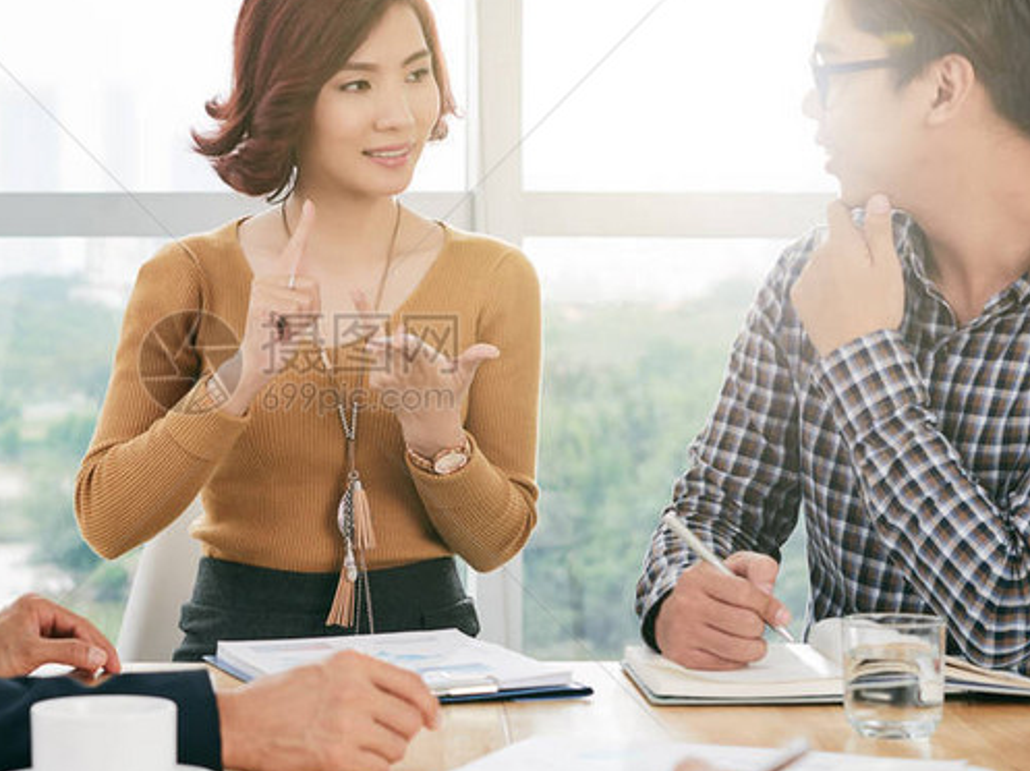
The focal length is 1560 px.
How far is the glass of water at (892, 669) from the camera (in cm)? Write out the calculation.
Endpoints: (892, 614), (892, 739)
Real size ≈ 10.0 cm
Size in the image = 739 - 614 = 125 px
Depth = focal length * real size / size in the image = 1560 * 10.0 / 125 = 124.8 cm
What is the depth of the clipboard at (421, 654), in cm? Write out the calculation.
Endpoints: (211, 666), (568, 666)
Real size ≈ 33.7 cm
Size in the image = 568 - 211 = 357 px
Depth = focal length * real size / size in the image = 1560 * 33.7 / 357 = 147.3 cm
